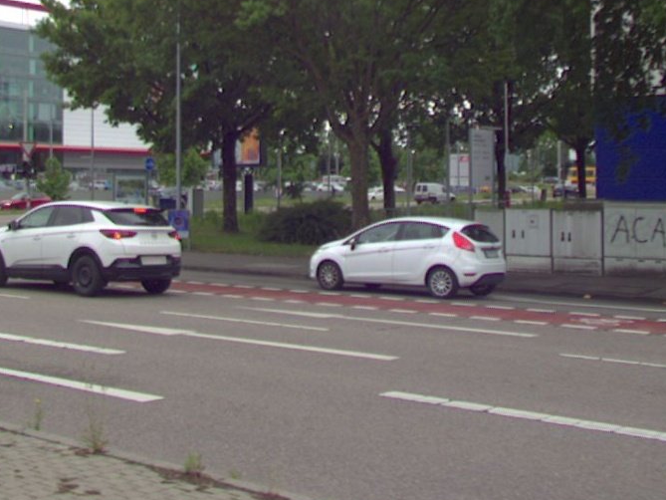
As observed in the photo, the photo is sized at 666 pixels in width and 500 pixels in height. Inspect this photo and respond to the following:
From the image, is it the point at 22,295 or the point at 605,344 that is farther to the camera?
the point at 22,295

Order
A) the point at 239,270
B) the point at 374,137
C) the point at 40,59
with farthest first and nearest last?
the point at 40,59 → the point at 374,137 → the point at 239,270

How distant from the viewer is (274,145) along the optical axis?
43.5 metres

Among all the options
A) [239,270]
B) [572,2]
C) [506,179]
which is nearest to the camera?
[572,2]

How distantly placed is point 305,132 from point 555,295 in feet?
82.6

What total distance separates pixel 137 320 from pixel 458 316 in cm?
487

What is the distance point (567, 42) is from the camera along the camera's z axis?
25.8m

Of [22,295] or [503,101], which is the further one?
[503,101]

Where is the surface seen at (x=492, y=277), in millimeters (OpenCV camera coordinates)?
(2711, 439, 17595)

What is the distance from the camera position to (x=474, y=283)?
1775 centimetres

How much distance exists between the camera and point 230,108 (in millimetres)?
34515

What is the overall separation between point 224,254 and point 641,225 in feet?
40.8

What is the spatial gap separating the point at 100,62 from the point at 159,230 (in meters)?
19.7

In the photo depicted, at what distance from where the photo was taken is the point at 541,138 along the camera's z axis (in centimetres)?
6577

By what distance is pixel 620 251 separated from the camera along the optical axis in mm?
22492

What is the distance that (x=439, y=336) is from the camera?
12243 millimetres

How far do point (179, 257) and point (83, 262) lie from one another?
5.76 feet

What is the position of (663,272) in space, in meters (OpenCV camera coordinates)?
(6.98, 0.43, 21.96)

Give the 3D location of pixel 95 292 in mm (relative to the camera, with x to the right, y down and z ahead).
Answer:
(-3981, 680, 16350)

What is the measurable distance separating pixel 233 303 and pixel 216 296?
1496 millimetres

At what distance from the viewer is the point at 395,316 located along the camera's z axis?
15049 mm

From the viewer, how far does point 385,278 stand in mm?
18740

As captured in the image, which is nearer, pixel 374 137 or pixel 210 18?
pixel 210 18
